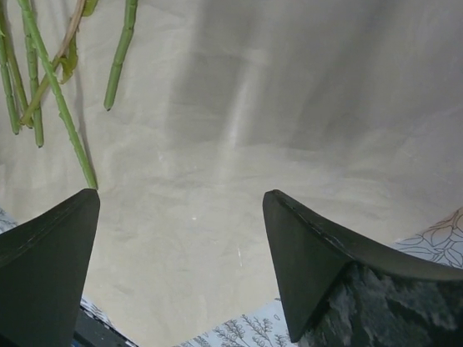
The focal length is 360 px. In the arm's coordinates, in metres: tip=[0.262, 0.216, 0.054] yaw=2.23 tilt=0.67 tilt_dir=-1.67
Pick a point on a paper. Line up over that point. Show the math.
Paper: at (325, 83)
Spot straight below the gripper: (228, 151)
Gap right in the picture ≈ 0.042 m
Gap up in the picture ≈ 0.041 m
Picture right, in the arm's axes = (cos(yaw), sin(yaw)) = (cos(2.23), sin(2.23)) = (-0.612, 0.790)
Picture up, in the arm's axes = (-sin(yaw), cos(yaw)) = (-0.790, -0.612)
Move = gap right × picture right + gap up × picture up = 0.042 × (-0.612, 0.790) + 0.041 × (-0.790, -0.612) = (-0.058, 0.008) m
New position = tip + move = (0.262, 0.216) + (-0.058, 0.008) = (0.204, 0.224) m
Length of the move = √((-0.058)² + 0.008²) = 0.059 m
Already lined up (within 0.02 m)? 0.059 ≥ 0.02, so no
